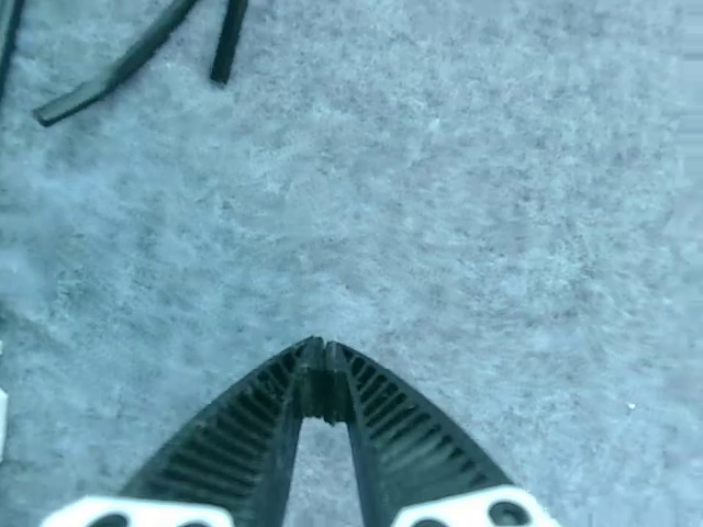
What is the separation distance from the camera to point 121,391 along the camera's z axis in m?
0.133

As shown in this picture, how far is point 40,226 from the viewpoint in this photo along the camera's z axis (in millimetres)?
135

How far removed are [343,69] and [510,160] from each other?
5.8cm

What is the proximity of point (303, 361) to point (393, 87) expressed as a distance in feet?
0.290

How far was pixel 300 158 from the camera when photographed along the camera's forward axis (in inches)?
5.73

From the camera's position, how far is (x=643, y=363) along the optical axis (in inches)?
5.96

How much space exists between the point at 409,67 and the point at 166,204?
0.272ft

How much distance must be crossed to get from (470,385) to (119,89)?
0.132 meters

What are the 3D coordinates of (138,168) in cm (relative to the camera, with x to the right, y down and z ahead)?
(-6.3, -2.7, 14.0)

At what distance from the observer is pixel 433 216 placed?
0.148 meters

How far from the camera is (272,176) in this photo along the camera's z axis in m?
0.144

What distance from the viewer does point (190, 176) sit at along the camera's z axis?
14.1 cm

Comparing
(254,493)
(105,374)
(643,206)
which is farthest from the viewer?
(643,206)

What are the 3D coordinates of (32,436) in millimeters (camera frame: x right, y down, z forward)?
(-87, 45, 130)

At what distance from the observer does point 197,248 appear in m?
0.139

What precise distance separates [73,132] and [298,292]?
0.077 m

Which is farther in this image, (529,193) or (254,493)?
(529,193)

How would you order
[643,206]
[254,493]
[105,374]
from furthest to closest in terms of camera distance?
[643,206], [105,374], [254,493]

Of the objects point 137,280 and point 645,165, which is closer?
point 137,280

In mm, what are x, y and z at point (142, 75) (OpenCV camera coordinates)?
(-64, -55, 143)

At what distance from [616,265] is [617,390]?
0.038 meters

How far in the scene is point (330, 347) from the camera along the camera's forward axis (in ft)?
0.395
